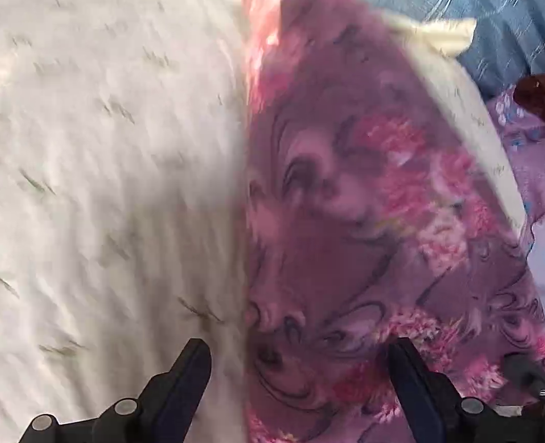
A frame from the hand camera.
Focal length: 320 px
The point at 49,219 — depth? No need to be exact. 5in.
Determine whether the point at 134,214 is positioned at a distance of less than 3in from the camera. No.
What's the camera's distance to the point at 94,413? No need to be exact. 4in.
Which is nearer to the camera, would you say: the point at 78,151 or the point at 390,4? The point at 78,151.
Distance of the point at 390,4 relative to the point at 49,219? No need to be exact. 18in.
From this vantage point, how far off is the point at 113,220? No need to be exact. 5in.
